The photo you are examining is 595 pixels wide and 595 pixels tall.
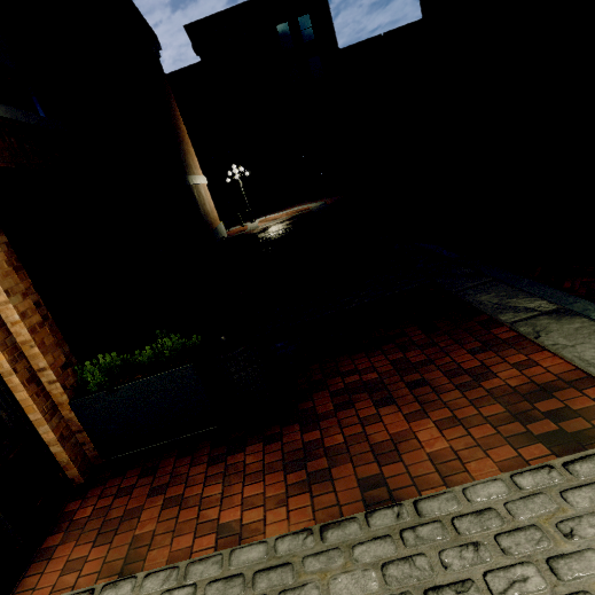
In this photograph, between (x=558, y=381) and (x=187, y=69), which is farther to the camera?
(x=187, y=69)

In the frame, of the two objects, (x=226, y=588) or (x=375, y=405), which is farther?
(x=375, y=405)

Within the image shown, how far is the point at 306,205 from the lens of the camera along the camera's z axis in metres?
24.1

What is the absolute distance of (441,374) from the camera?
12.8ft

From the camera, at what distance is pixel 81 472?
388cm

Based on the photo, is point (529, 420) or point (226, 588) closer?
point (226, 588)

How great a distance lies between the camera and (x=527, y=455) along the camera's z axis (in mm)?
2747

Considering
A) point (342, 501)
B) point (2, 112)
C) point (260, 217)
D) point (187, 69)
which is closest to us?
point (342, 501)

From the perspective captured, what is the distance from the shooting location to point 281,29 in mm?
30310

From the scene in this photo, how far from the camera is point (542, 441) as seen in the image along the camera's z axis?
2.84 metres

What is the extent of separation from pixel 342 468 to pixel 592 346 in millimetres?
2618

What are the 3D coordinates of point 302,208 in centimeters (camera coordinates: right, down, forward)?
(23, -573, 2387)

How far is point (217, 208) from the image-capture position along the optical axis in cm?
3773

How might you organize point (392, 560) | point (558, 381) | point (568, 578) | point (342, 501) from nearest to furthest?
1. point (568, 578)
2. point (392, 560)
3. point (342, 501)
4. point (558, 381)

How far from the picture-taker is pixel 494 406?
10.8 ft

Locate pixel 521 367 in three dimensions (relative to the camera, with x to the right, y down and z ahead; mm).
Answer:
(2133, 678, 3671)

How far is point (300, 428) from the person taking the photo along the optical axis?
3711 mm

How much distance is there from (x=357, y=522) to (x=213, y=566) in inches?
42.1

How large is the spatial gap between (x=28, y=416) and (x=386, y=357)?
399 centimetres

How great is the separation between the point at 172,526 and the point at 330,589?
148 cm

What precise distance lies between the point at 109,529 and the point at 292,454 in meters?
1.78

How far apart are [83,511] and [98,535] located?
462 mm

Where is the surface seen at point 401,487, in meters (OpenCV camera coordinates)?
(0.77, 1.43, 2.77)
